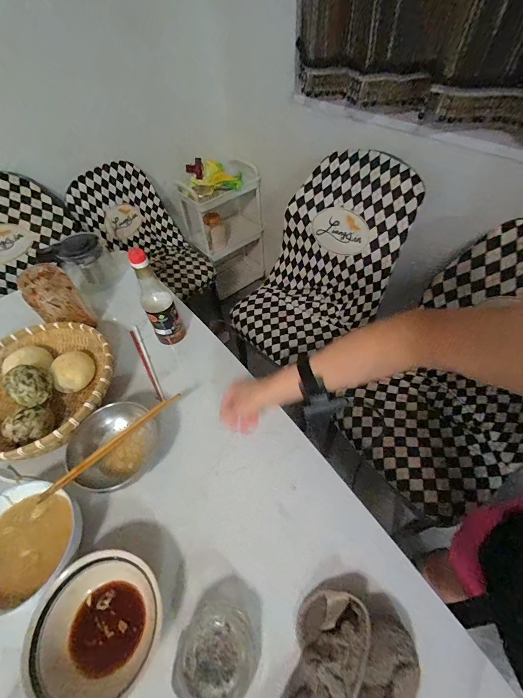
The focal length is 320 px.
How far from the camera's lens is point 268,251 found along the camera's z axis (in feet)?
6.042

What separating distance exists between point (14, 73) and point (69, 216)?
493 mm

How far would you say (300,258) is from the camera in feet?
3.922

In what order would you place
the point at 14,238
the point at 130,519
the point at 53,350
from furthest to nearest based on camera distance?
the point at 14,238 → the point at 53,350 → the point at 130,519

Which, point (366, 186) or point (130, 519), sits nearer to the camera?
point (130, 519)

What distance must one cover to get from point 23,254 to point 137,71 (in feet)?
2.673

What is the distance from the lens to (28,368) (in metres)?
0.633

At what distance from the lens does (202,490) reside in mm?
567

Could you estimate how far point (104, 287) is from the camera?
0.952 meters

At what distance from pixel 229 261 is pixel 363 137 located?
105.1 cm

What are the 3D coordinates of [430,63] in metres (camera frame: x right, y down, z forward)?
(0.469, -0.791, 0.890)

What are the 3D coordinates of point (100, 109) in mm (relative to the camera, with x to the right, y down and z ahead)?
(-641, -950, 1275)

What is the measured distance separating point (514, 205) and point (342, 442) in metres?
0.775

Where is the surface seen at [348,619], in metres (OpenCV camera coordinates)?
(0.112, 0.346, 0.410)

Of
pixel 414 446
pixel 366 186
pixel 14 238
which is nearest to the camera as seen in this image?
pixel 414 446

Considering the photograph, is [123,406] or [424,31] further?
[424,31]

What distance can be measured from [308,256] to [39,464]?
0.979m

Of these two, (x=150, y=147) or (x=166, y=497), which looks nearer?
(x=166, y=497)

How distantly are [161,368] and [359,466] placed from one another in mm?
578

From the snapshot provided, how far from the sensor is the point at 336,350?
0.429 meters

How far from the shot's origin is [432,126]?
88.9 cm

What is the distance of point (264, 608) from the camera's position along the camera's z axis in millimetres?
458

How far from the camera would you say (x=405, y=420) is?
0.909 meters
